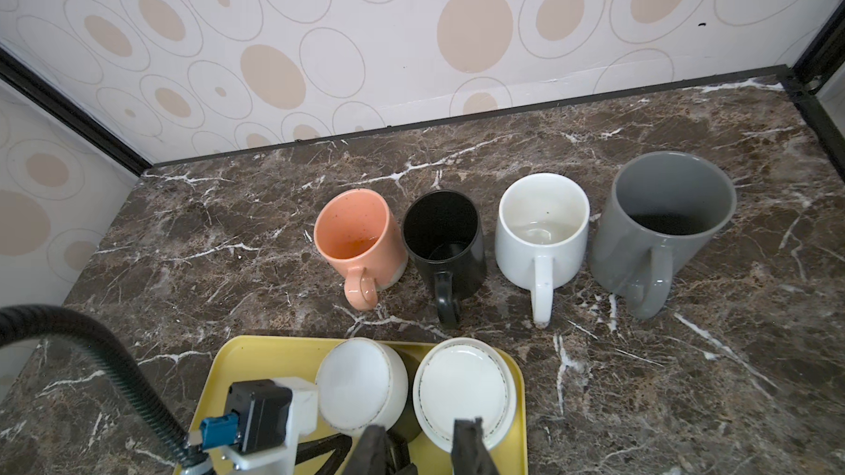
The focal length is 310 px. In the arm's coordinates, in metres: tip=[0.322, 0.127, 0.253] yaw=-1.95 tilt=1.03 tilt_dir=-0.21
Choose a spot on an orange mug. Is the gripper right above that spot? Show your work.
Orange mug: pixel (358, 240)
Where the gripper would land: (483, 450)
Gap right in the image ≈ -0.132 m
Gap up in the image ≈ 0.223 m
Image right, in the arm's axes = (cos(yaw), sin(yaw)) = (cos(-1.95), sin(-1.95)) = (-0.370, -0.929)
Image up, in the arm's axes = (-sin(yaw), cos(yaw)) = (0.929, -0.370)
Move = gap right · image right + gap up · image up = -0.132 · (-0.370, -0.929) + 0.223 · (0.929, -0.370) = (0.256, 0.040) m
Goal = tip + move = (0.322, 0.127) + (0.256, 0.040) = (0.578, 0.167) m
Length of the move = √(0.256² + 0.040²) = 0.259 m
Lined up (within 0.02 m)? 0.259 ≥ 0.02, so no
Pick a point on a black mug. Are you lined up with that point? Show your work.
Black mug: pixel (442, 220)
Where the gripper would land: (483, 450)
Gap right in the image ≈ -0.018 m
Gap up in the image ≈ 0.213 m
Image right, in the arm's axes = (cos(yaw), sin(yaw)) = (cos(-1.95), sin(-1.95)) = (-0.370, -0.929)
Image up, in the arm's axes = (-sin(yaw), cos(yaw)) = (0.929, -0.370)
Move = gap right · image right + gap up · image up = -0.018 · (-0.370, -0.929) + 0.213 · (0.929, -0.370) = (0.205, -0.062) m
Goal = tip + move = (0.322, 0.127) + (0.205, -0.062) = (0.527, 0.065) m
Length of the move = √(0.205² + (-0.062)²) = 0.214 m
Lined up (within 0.02 m)? 0.214 ≥ 0.02, so no
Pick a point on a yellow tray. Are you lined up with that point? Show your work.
Yellow tray: pixel (249, 357)
Where the gripper would land: (483, 450)
Gap right in the image ≈ -0.288 m
Gap up in the image ≈ 0.101 m
Image right, in the arm's axes = (cos(yaw), sin(yaw)) = (cos(-1.95), sin(-1.95)) = (-0.370, -0.929)
Image up, in the arm's axes = (-sin(yaw), cos(yaw)) = (0.929, -0.370)
Move = gap right · image right + gap up · image up = -0.288 · (-0.370, -0.929) + 0.101 · (0.929, -0.370) = (0.200, 0.230) m
Goal = tip + move = (0.322, 0.127) + (0.200, 0.230) = (0.522, 0.357) m
Length of the move = √(0.200² + 0.230²) = 0.305 m
Lined up (within 0.02 m)? 0.305 ≥ 0.02, so no
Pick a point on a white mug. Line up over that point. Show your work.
White mug: pixel (545, 207)
Where the gripper would land: (483, 450)
Gap right in the image ≈ 0.095 m
Gap up in the image ≈ 0.215 m
Image right, in the arm's axes = (cos(yaw), sin(yaw)) = (cos(-1.95), sin(-1.95)) = (-0.370, -0.929)
Image up, in the arm's axes = (-sin(yaw), cos(yaw)) = (0.929, -0.370)
Move = gap right · image right + gap up · image up = 0.095 · (-0.370, -0.929) + 0.215 · (0.929, -0.370) = (0.165, -0.168) m
Goal = tip + move = (0.322, 0.127) + (0.165, -0.168) = (0.487, -0.041) m
Length of the move = √(0.165² + (-0.168)²) = 0.235 m
Lined up to begin with (within 0.02 m)? 0.235 ≥ 0.02, so no
